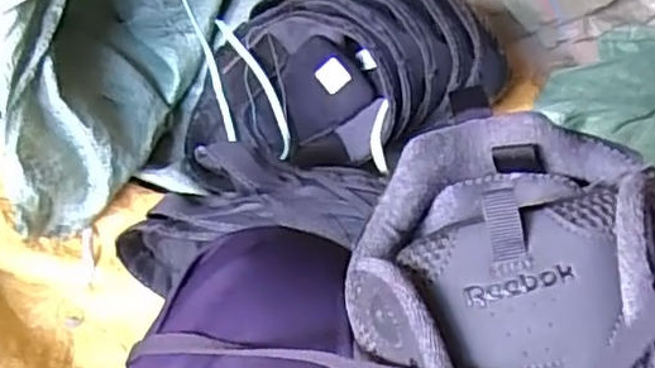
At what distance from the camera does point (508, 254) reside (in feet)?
0.81

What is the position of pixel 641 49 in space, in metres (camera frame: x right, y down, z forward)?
(0.349, -0.149, 0.853)

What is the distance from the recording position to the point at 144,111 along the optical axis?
77.6cm

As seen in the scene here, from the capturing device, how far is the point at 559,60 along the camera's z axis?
872 mm

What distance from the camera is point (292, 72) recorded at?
2.533 feet

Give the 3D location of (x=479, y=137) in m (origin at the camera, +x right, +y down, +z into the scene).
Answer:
(0.057, -0.018, 0.291)

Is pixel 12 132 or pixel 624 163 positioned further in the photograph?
pixel 12 132

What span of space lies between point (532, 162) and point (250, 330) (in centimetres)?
12.2

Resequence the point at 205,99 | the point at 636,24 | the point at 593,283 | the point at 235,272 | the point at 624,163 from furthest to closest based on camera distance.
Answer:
the point at 636,24 → the point at 205,99 → the point at 235,272 → the point at 624,163 → the point at 593,283

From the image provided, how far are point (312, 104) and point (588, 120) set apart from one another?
0.961ft

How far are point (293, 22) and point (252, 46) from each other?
4.8 cm

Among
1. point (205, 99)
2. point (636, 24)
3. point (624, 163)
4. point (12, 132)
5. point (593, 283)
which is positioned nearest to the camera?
point (593, 283)

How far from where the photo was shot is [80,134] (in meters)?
0.72

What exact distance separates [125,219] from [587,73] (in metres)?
0.51

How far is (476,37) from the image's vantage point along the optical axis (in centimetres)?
73.0

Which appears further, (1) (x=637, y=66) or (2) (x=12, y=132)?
(1) (x=637, y=66)

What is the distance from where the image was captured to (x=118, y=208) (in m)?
0.75

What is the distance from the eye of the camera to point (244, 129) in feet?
2.60

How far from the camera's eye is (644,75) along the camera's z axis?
83.9cm

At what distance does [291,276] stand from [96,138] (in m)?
0.45

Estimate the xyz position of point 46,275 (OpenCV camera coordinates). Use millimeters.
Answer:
(-266, 86, 735)

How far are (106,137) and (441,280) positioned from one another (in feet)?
1.75
